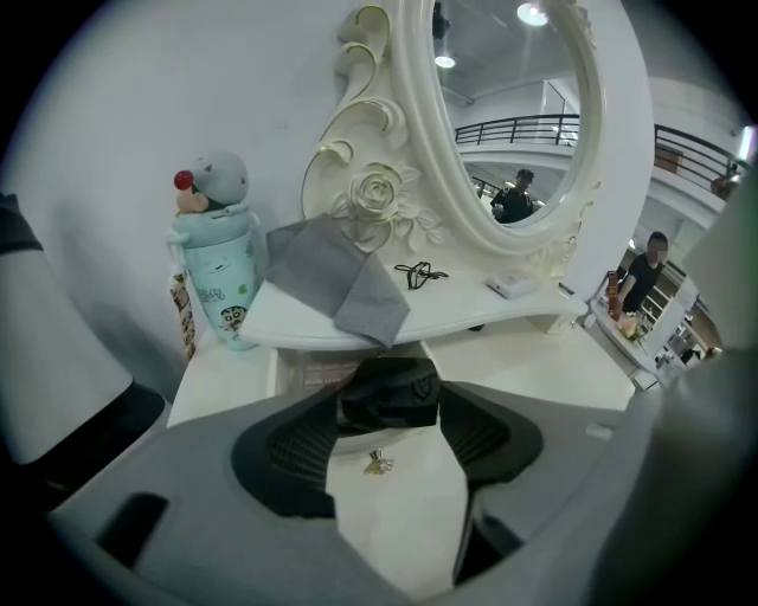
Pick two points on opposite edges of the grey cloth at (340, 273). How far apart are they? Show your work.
Actual span ≈ 7.4 cm
Opposite edges: (316, 309), (358, 248)
Span in the image = sqrt((358 - 316)^2 + (309 - 248)^2) = 74 px
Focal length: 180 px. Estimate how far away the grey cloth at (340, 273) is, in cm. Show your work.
Depth = focal length * actual span / span in the image = 180 * 7.4 / 74 = 18.0 cm
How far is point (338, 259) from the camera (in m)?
0.172
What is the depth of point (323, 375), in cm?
16.4
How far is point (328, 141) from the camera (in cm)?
14.8
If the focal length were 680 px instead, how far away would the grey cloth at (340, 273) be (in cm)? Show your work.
Depth = focal length * actual span / span in the image = 680 * 7.4 / 74 = 68.0 cm
